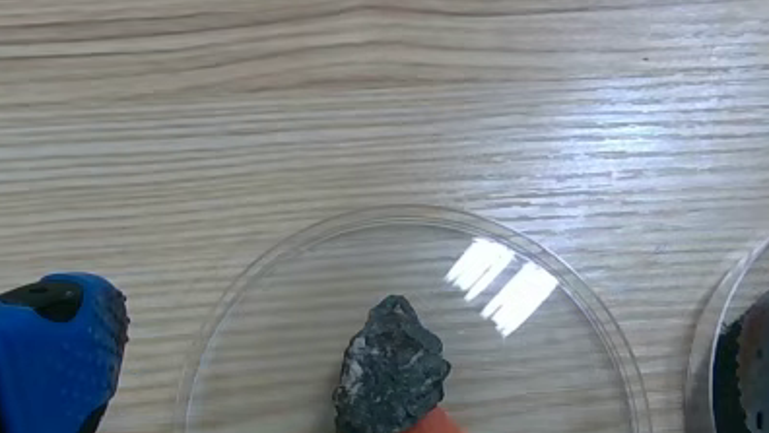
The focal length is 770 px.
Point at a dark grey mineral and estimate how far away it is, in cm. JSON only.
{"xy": [393, 369], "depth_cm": 14.6}
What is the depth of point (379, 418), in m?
0.144
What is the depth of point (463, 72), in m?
0.176
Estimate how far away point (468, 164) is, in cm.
17.1
